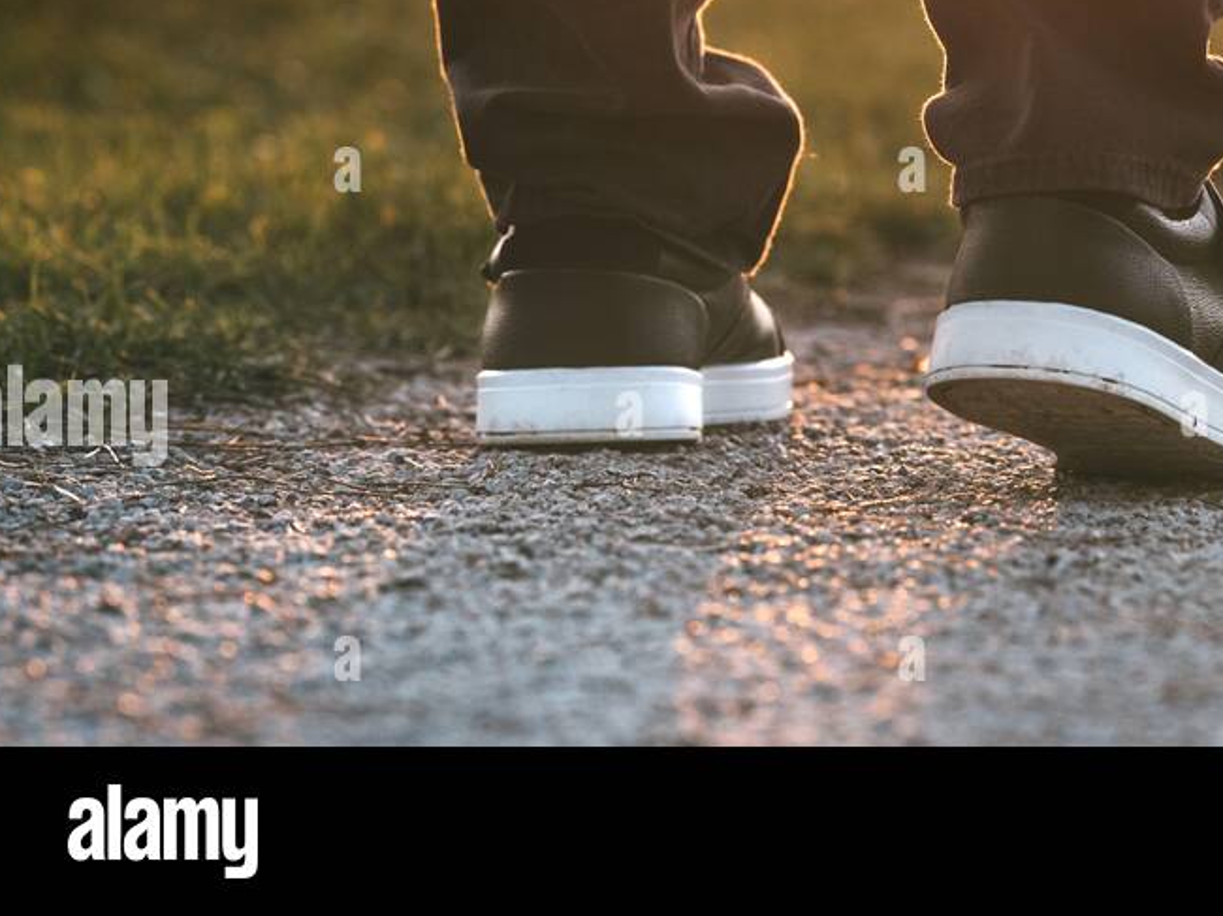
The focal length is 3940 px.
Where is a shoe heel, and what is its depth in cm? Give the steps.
Position in the image: (587, 405)
Opposite edges: (476, 409), (704, 403)
Size in pixels = √((704 - 476)² + (409 - 403)²) = 228 px
Physical size ≈ 9.0 cm
Depth = focal length × physical size / size in pixels = 3940 × 9.0 / 228 = 155.5 cm
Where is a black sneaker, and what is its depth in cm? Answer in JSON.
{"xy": [1126, 343], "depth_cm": 147.4}
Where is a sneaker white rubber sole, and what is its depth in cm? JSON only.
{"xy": [1122, 397], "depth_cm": 147.2}
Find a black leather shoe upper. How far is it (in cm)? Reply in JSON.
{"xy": [1137, 279], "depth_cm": 148.4}
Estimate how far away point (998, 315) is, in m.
1.473
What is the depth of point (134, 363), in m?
1.747
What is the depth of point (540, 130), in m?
1.566
